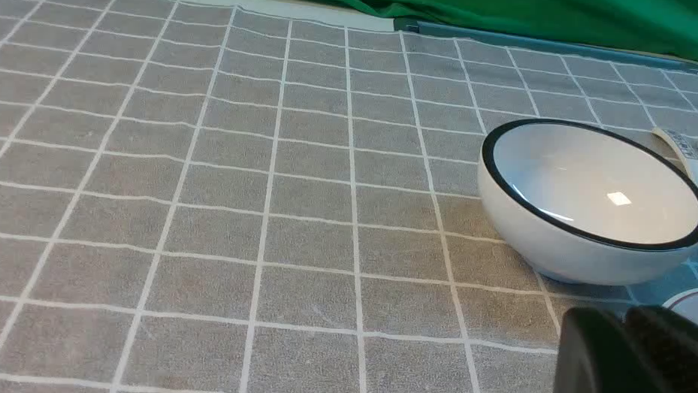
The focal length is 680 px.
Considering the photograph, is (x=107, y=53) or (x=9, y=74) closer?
(x=9, y=74)

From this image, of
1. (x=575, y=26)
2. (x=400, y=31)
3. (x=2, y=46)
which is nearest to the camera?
(x=2, y=46)

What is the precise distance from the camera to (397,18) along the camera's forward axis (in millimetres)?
610

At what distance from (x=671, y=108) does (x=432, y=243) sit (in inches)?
12.04

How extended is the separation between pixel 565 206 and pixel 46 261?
261 millimetres

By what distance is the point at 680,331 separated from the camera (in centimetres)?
10.4

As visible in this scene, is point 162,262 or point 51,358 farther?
point 162,262

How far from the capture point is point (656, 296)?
1.161ft

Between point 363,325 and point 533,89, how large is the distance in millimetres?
307

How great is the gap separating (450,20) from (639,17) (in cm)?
17.5

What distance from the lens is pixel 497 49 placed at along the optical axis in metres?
0.589

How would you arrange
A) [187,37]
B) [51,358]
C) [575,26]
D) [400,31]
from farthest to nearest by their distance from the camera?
[575,26] > [400,31] > [187,37] > [51,358]

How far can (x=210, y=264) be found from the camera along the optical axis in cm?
31.8

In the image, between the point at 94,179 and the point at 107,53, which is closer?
the point at 94,179

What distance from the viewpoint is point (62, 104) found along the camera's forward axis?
1.331 feet

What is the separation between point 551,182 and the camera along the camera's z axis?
37.9 centimetres

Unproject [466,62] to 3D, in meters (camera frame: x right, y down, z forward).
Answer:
(0.097, -0.110, 0.557)

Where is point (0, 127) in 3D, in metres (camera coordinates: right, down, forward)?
(-0.192, -0.038, 0.377)

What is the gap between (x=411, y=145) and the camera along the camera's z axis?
0.437 meters

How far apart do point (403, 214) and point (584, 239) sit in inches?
4.26

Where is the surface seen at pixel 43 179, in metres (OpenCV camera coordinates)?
(-0.155, -0.008, 0.347)

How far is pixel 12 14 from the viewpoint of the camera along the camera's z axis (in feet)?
1.605

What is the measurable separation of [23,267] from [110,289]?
39 mm
